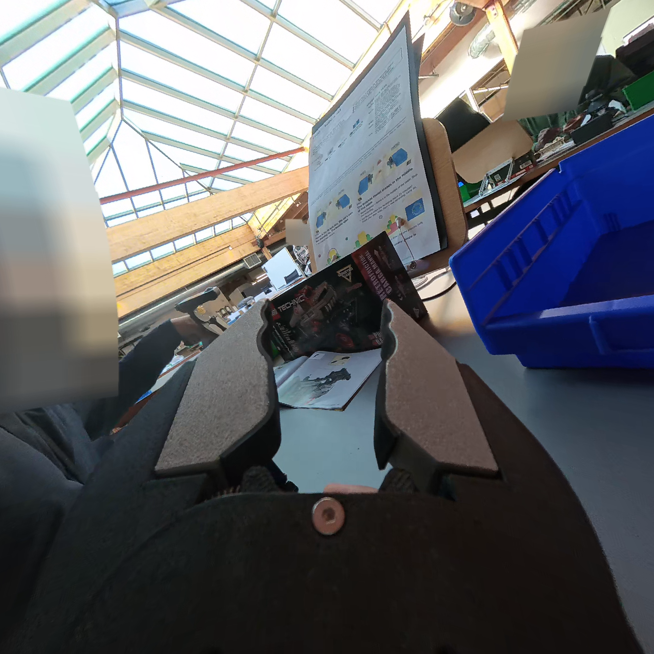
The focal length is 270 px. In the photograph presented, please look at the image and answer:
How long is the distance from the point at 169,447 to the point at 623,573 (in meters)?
0.158

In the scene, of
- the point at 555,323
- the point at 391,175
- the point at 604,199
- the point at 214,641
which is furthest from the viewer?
the point at 391,175

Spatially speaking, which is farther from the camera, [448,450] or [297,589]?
[448,450]

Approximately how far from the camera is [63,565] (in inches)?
1.83

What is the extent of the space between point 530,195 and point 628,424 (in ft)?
0.757

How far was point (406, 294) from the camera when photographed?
40.0 cm

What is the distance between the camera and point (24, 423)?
0.311m

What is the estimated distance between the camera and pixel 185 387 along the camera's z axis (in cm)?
8.2

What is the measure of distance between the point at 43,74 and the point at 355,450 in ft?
22.890

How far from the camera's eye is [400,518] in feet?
0.162

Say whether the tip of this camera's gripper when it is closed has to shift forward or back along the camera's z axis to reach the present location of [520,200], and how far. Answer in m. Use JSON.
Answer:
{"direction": "forward", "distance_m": 0.109}

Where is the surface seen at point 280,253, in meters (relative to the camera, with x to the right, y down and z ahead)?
(-0.769, -1.205, 4.505)

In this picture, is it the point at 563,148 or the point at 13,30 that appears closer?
the point at 563,148

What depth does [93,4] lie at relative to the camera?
13.575ft

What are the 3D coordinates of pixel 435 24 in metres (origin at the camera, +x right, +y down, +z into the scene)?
(1.824, -5.065, 4.597)

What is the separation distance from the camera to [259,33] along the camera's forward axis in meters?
4.948

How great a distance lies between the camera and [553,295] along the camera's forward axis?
0.827 feet

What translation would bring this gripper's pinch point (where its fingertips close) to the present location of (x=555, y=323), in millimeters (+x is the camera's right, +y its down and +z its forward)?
(134, 12, 8)

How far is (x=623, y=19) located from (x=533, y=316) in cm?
696.6

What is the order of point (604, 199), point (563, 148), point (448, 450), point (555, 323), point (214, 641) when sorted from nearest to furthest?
point (214, 641)
point (448, 450)
point (555, 323)
point (604, 199)
point (563, 148)

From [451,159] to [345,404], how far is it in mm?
368

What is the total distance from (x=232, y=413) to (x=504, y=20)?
7036mm

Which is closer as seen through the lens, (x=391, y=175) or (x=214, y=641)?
(x=214, y=641)

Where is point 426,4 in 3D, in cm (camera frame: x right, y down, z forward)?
(156.9, -509.4, 433.5)

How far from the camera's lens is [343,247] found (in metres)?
0.556

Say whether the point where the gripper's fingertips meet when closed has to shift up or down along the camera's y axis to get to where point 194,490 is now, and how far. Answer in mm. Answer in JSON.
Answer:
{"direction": "down", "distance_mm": 48}

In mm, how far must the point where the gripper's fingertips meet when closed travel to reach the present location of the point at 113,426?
667
